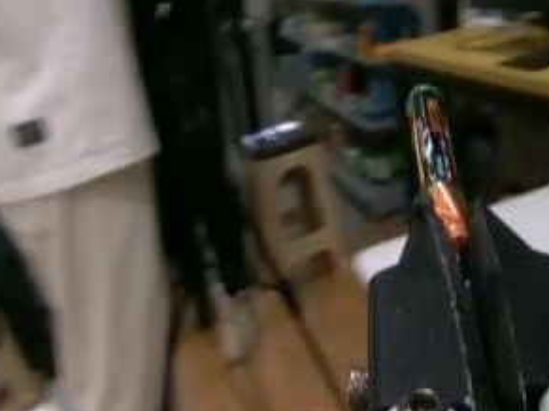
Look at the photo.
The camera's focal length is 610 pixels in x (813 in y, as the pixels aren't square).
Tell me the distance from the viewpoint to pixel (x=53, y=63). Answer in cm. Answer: 104.5 centimeters
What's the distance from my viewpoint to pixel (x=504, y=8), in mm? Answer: 1499 millimeters
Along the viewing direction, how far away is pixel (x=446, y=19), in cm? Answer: 271.1 centimeters
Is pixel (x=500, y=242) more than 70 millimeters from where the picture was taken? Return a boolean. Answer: true
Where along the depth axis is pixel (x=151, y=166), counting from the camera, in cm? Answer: 115.5 centimeters
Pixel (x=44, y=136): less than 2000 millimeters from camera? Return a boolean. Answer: true
